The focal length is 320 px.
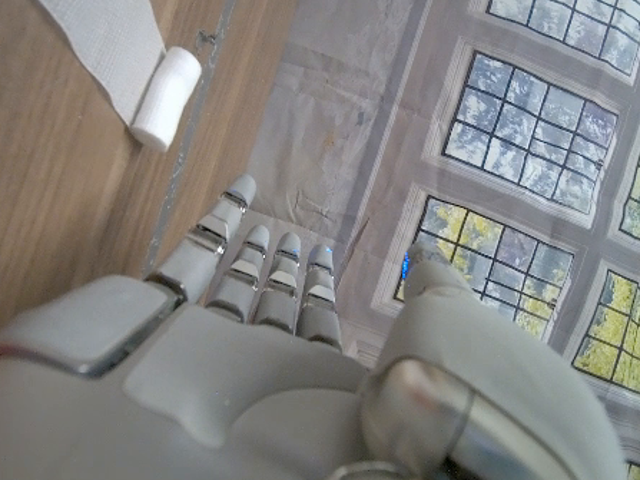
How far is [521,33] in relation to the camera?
57.0 centimetres

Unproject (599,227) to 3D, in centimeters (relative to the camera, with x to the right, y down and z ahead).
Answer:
(47.2, -1.8, 58.8)

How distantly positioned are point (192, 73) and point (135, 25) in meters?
0.04

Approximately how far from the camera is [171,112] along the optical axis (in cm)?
18.2

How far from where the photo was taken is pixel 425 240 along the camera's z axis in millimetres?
535

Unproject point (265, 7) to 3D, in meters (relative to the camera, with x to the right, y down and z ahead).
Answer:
(-0.064, -0.246, 0.373)

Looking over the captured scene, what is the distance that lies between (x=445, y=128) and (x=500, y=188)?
0.13 meters

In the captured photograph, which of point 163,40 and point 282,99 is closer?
point 163,40

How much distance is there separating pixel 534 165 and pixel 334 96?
350 mm

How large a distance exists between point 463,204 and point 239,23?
16.28 inches

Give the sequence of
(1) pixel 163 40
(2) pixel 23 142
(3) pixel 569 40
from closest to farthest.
1. (2) pixel 23 142
2. (1) pixel 163 40
3. (3) pixel 569 40

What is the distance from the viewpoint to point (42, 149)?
121 millimetres

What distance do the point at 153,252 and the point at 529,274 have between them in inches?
22.67

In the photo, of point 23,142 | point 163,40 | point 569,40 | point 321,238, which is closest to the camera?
point 23,142

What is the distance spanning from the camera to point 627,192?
60.2 cm

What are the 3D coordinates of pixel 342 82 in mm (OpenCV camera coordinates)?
(35, -240, 544)

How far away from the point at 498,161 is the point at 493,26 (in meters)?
0.20

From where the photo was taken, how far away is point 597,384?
0.58 metres

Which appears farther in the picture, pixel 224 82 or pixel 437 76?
pixel 437 76

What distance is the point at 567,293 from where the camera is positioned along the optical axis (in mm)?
575

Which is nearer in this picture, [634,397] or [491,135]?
[491,135]

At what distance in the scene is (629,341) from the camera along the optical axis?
24.04 inches

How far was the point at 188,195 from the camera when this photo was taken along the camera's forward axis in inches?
11.60
